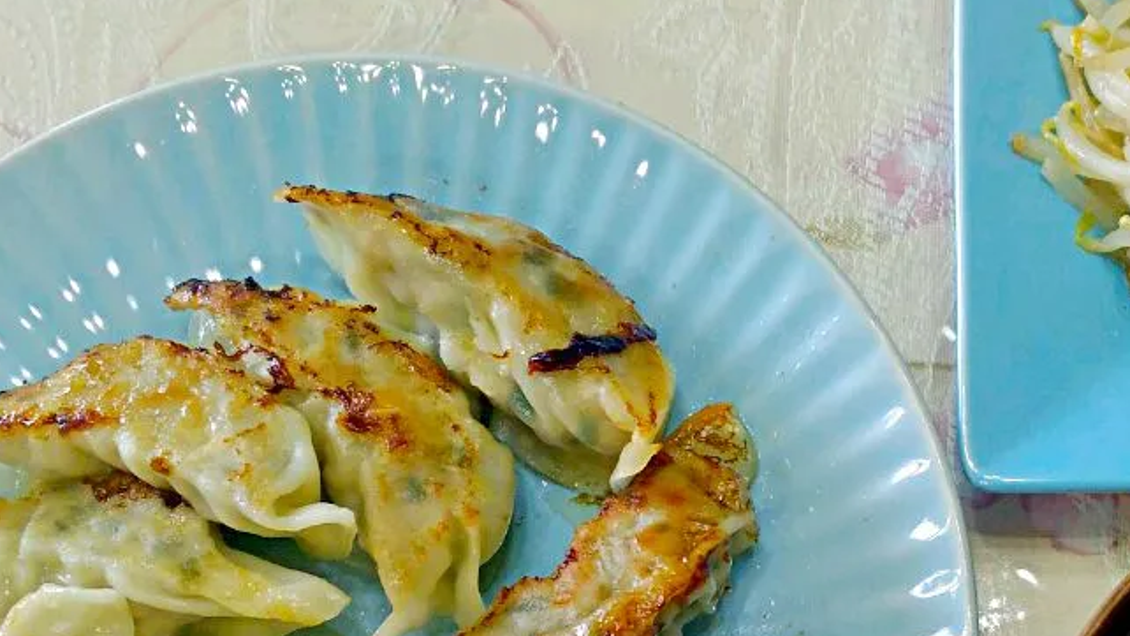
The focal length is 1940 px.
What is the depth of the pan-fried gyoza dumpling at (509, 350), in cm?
36.1
